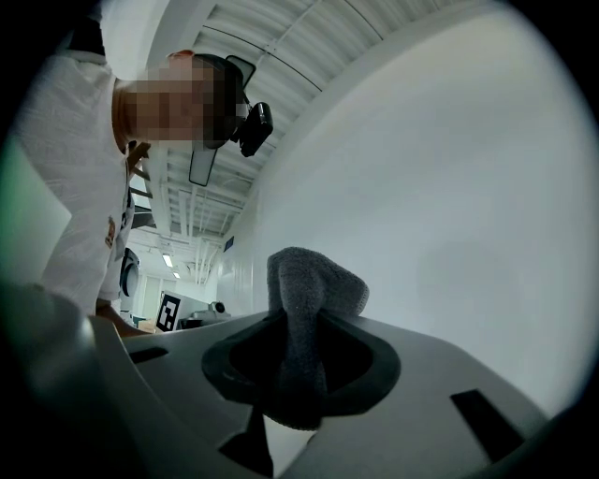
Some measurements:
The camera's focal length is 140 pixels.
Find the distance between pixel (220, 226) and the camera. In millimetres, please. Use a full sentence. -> Pixel (220, 226) appears at a camera distance of 2076 mm.
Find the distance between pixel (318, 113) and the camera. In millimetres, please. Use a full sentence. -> Pixel (318, 113) appears at a camera distance of 776 mm.
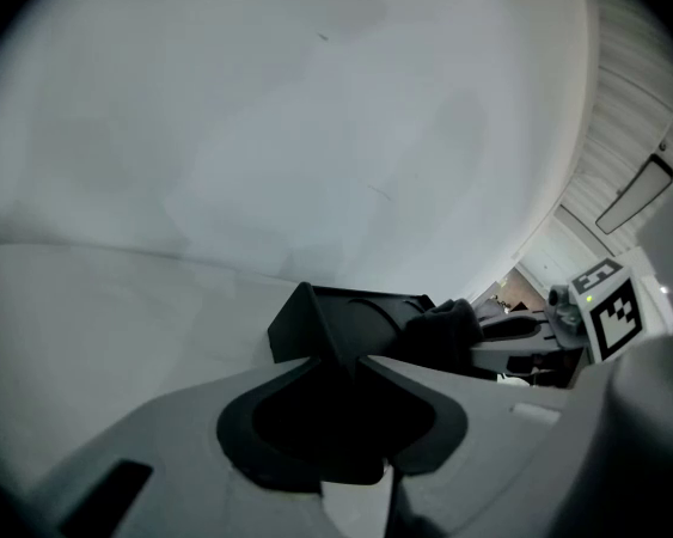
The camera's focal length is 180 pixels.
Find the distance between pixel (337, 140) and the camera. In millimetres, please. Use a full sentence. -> Pixel (337, 140) appears at a camera distance of 165 mm.
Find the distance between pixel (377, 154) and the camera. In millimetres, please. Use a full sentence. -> Pixel (377, 154) appears at a camera distance of 193 mm.
